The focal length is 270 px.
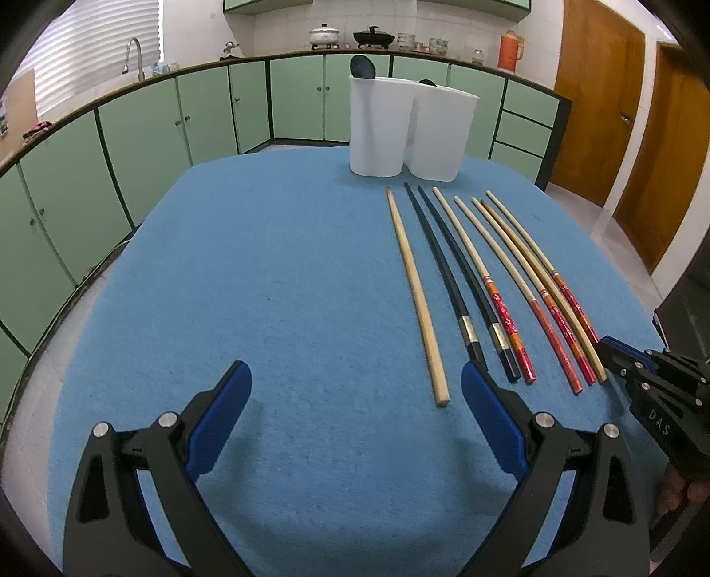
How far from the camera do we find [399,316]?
17.0 centimetres

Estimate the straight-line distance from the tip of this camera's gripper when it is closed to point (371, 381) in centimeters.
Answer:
1.8

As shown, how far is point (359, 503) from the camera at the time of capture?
95 mm

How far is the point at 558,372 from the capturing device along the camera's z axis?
0.140m

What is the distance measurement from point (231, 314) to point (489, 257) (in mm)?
209

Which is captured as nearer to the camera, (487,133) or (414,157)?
(414,157)

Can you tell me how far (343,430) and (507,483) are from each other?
0.298 feet

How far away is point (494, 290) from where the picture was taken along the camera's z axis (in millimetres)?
184

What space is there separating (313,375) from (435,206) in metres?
0.216

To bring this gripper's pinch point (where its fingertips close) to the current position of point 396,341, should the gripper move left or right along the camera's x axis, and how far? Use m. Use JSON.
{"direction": "right", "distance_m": 0.023}

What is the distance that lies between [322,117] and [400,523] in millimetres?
2139

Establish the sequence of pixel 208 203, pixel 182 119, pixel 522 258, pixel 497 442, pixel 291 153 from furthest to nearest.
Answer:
pixel 182 119 → pixel 291 153 → pixel 208 203 → pixel 522 258 → pixel 497 442

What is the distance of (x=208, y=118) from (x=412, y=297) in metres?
1.728

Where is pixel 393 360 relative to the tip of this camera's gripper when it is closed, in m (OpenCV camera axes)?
(0.021, 0.004, 0.018)

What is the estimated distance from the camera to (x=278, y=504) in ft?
0.301

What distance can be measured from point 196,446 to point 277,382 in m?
0.075

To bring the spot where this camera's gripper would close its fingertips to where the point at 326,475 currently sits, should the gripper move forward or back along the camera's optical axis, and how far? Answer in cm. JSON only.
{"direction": "back", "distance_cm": 2.6}

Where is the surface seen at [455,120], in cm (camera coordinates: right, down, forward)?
(11.4, -19.7, 25.4)

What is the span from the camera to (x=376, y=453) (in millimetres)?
112

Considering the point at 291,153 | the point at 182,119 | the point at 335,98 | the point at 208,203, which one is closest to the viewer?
the point at 208,203

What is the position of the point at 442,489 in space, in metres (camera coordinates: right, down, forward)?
(0.040, 0.093, 0.098)

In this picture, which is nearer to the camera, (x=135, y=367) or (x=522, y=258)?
(x=135, y=367)

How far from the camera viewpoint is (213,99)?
116.7 centimetres

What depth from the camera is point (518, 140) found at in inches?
53.34

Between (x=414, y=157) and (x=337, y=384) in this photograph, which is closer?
(x=337, y=384)

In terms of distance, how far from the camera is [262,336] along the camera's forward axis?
0.510ft

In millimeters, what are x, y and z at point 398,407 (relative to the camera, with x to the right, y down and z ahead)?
(21, 59, 129)
